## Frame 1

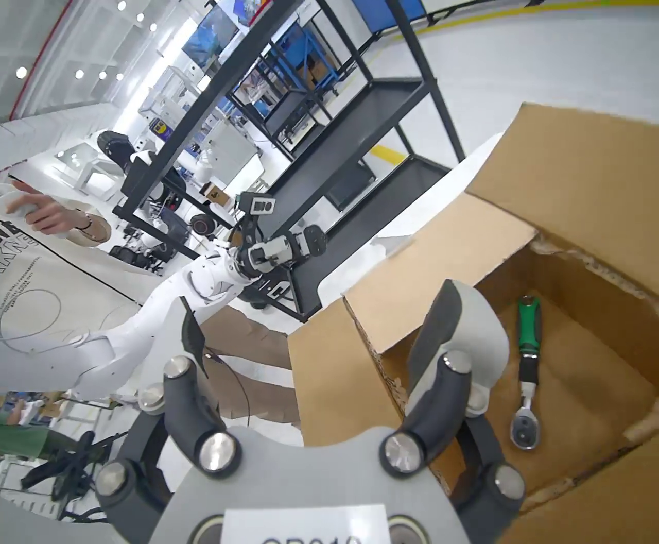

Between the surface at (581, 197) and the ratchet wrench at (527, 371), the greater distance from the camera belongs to the ratchet wrench at (527, 371).
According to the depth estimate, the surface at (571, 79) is 1.104 m from the camera.
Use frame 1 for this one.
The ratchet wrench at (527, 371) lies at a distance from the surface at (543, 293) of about 0.114 m.
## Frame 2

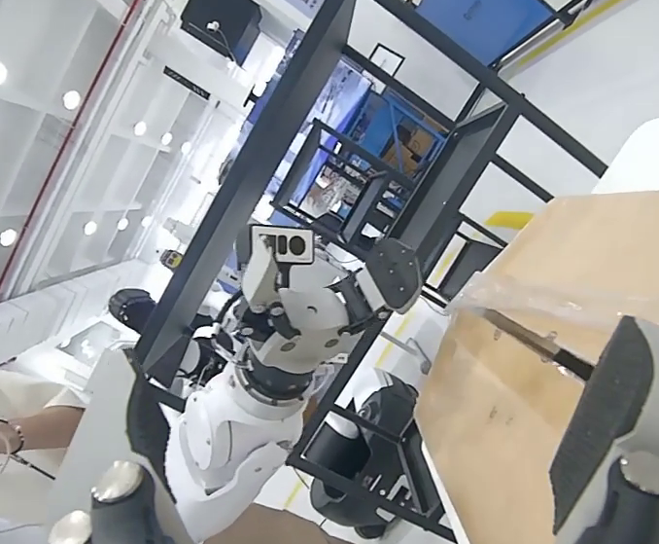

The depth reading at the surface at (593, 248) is 0.297 m.
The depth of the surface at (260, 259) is 0.310 m.
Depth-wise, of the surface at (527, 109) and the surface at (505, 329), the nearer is the surface at (505, 329).
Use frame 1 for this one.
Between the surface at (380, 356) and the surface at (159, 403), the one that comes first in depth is the surface at (159, 403).
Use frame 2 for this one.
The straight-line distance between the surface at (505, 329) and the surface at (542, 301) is 0.035 m.
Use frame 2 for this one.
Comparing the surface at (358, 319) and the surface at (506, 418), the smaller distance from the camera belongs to the surface at (506, 418).
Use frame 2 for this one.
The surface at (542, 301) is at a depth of 0.300 m.
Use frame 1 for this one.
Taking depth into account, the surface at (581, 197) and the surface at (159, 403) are 0.354 m apart.
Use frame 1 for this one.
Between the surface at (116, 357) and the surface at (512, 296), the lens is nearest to the surface at (512, 296).
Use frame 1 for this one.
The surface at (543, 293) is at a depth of 0.335 m.
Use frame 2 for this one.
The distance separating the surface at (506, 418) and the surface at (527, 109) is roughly 0.659 m.
